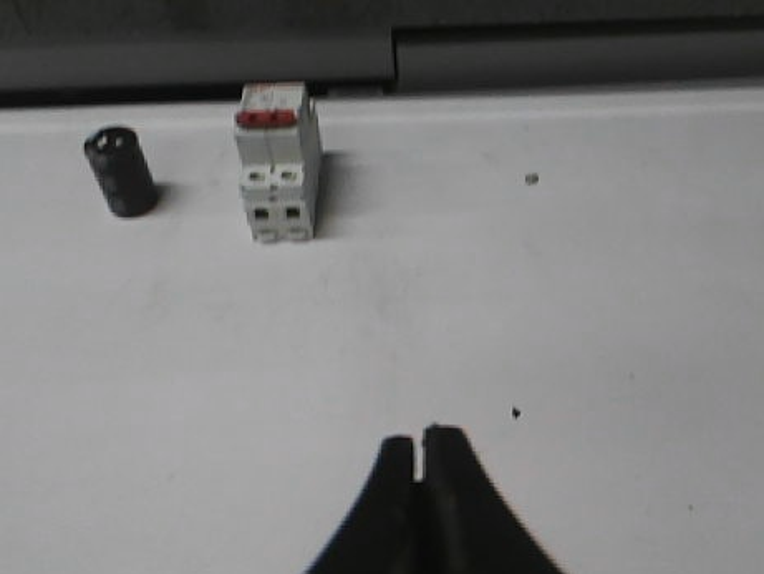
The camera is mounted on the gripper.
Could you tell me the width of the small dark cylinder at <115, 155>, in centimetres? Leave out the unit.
2.7
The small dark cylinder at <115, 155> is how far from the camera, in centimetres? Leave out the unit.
45.9
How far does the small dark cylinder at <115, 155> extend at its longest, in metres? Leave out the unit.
0.053
